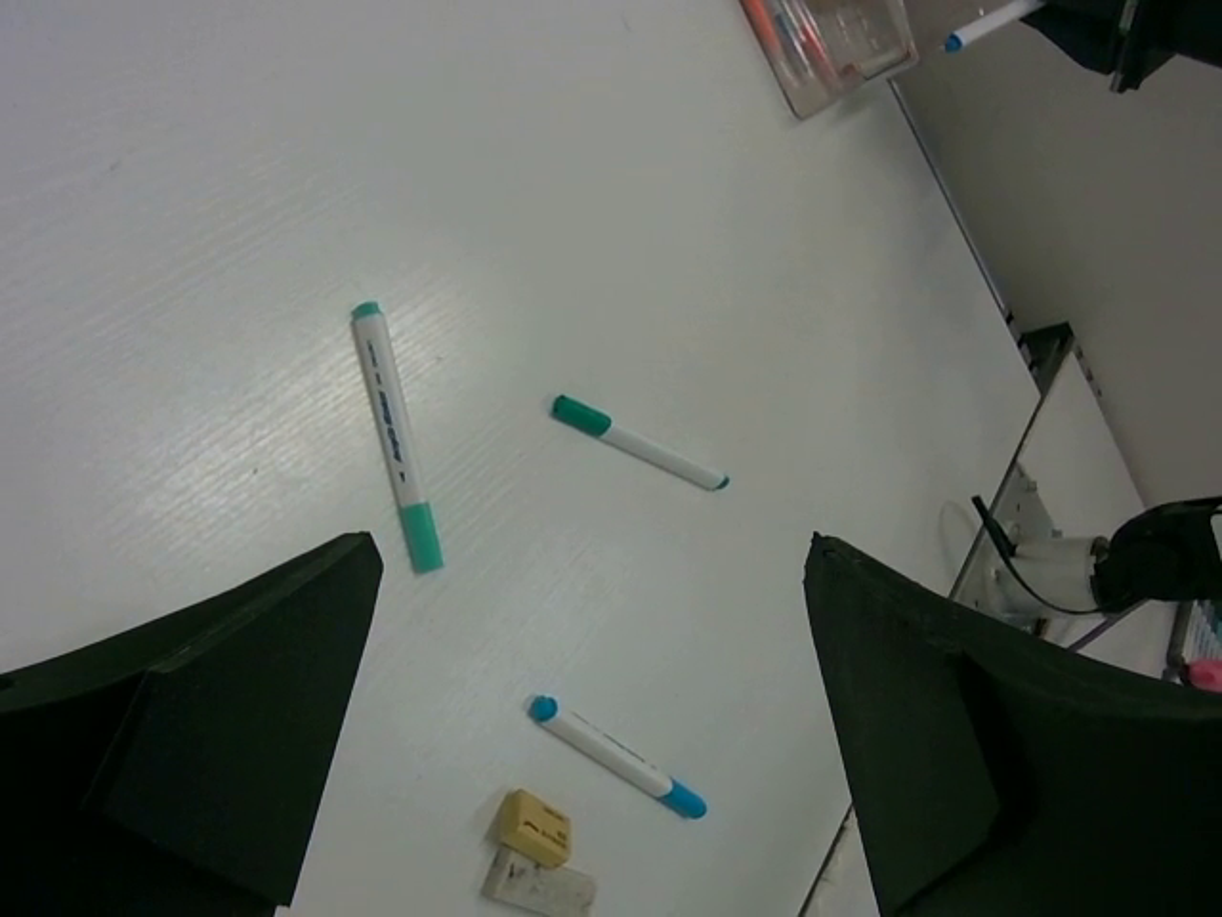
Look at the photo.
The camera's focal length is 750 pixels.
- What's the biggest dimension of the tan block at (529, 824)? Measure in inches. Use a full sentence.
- In real life, the tan block at (529, 824) is about 1.4 inches long.
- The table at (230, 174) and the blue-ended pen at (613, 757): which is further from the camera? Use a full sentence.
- Checking the table at (230, 174) against the blue-ended pen at (613, 757), the farther from the camera turns out to be the blue-ended pen.
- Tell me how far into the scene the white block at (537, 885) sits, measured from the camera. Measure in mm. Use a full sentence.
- The z-distance from the camera to the white block at (537, 885) is 337 millimetres.
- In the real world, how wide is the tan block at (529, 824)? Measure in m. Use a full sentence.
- To grasp the tan block at (529, 824), the gripper must open about 0.024 metres.
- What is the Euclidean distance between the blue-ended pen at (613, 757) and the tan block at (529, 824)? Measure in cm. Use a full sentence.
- The segment joining the blue-ended pen at (613, 757) and the tan block at (529, 824) has a length of 6.0 centimetres.
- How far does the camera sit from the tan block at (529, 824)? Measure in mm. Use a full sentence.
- Seen from the camera, the tan block at (529, 824) lies at a depth of 332 millimetres.
